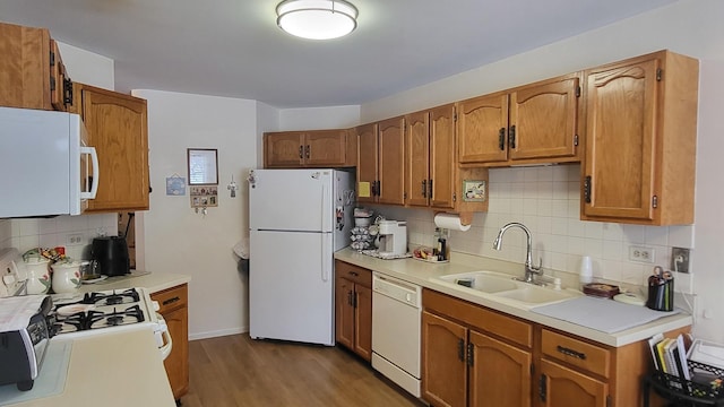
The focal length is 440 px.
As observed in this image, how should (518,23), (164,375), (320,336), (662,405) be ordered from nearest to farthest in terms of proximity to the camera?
(164,375)
(662,405)
(518,23)
(320,336)

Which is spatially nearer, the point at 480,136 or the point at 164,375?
the point at 164,375

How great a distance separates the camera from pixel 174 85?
374cm

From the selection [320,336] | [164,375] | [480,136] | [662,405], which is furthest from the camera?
[320,336]

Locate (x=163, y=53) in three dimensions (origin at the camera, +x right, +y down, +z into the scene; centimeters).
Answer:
(-130, -98, 287)

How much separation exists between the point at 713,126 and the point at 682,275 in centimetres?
70

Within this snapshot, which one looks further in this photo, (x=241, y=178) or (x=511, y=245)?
(x=241, y=178)

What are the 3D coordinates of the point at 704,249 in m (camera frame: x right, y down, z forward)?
(1.57, 0.21, 2.01)

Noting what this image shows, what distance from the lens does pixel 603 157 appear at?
2.10 m

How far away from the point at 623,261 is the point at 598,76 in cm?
98

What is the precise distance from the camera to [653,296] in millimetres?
2074

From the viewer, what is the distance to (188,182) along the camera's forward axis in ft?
13.4

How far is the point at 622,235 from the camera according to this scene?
2.32m

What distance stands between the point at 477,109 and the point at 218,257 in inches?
111

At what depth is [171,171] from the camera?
4012 mm

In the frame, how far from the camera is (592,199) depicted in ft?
7.04

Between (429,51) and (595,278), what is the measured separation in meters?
1.69

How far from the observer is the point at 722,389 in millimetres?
1679

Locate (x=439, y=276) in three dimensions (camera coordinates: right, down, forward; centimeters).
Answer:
(52, 49, 292)

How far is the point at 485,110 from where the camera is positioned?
107 inches

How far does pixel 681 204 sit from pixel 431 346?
5.20 ft

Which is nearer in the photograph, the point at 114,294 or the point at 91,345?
the point at 91,345

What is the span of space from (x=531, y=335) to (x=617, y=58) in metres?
1.52
